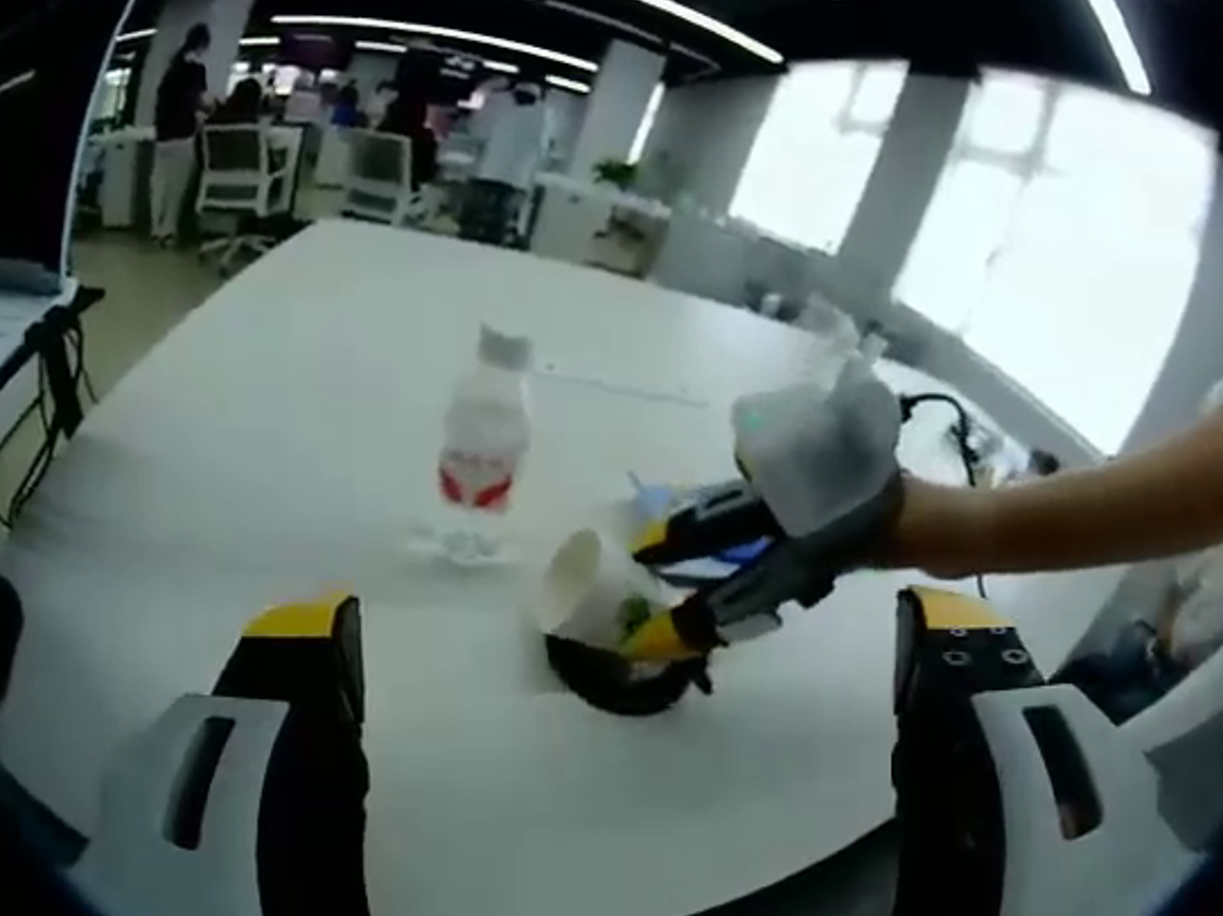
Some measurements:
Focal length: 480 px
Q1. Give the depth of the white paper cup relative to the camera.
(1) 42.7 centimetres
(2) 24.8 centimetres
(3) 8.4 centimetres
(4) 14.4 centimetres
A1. (2) 24.8 centimetres

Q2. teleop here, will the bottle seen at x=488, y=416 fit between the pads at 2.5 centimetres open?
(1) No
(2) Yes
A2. (1) No

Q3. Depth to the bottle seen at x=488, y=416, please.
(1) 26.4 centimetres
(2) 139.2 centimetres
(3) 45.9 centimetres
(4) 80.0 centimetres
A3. (1) 26.4 centimetres

